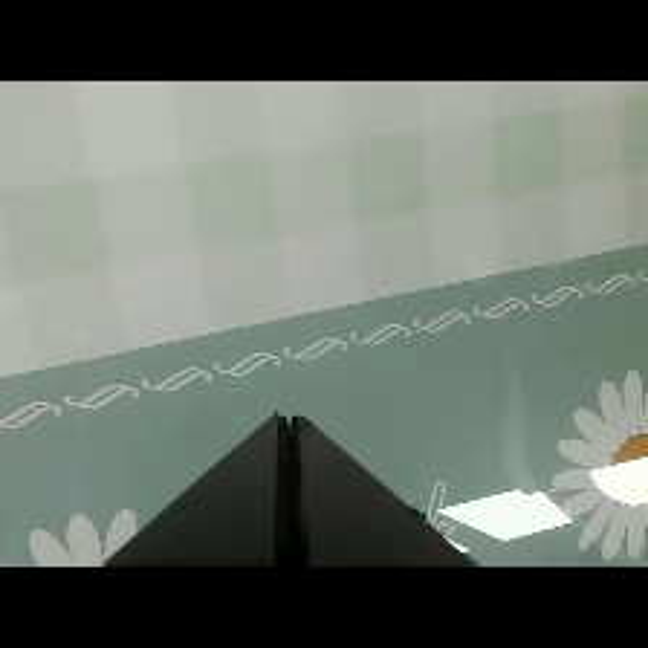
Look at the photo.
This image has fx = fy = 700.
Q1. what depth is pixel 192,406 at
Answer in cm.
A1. 33.1

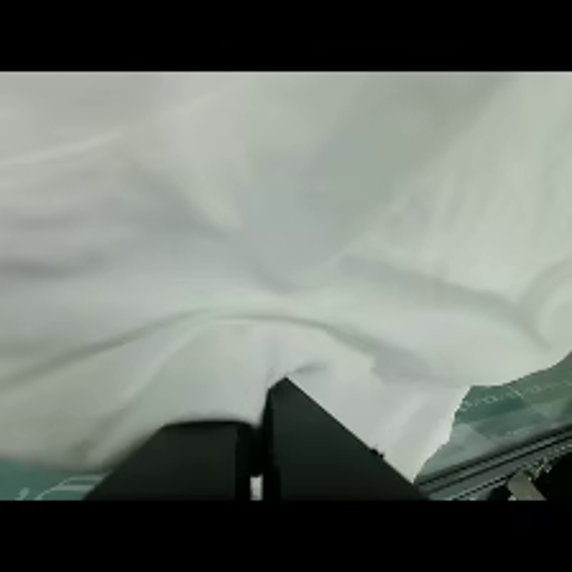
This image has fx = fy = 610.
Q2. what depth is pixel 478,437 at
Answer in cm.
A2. 42.1

